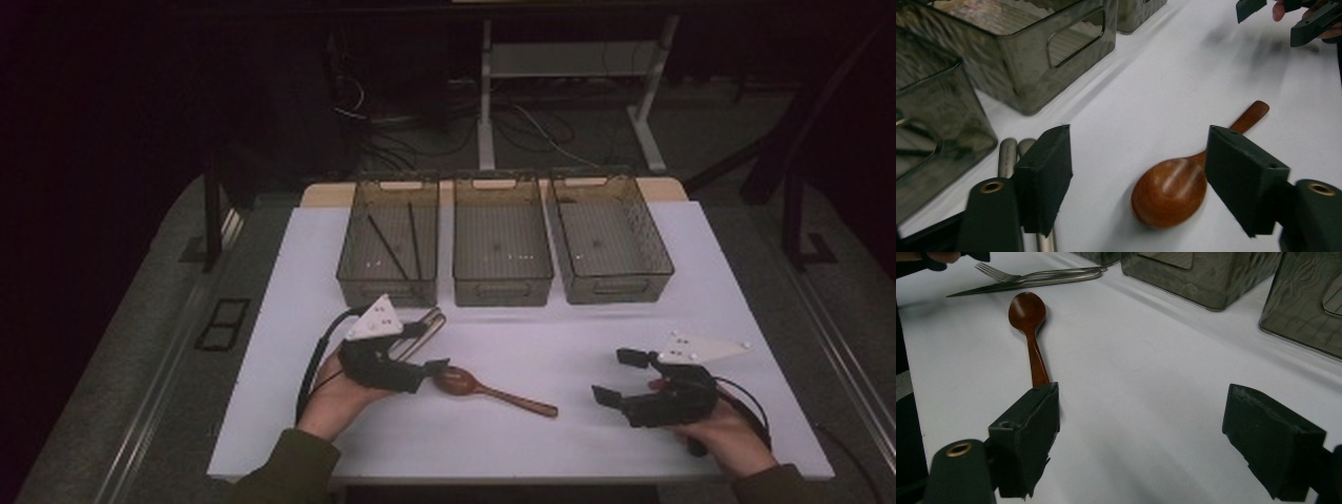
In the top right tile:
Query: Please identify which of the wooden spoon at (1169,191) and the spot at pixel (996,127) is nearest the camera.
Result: wooden spoon at (1169,191)
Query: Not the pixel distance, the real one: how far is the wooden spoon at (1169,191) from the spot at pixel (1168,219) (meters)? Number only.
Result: 0.020
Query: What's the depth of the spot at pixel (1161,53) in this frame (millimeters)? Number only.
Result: 287
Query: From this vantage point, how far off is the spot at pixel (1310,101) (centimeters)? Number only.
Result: 24.9
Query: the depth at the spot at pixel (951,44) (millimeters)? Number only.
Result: 186
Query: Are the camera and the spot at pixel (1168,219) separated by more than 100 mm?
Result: yep
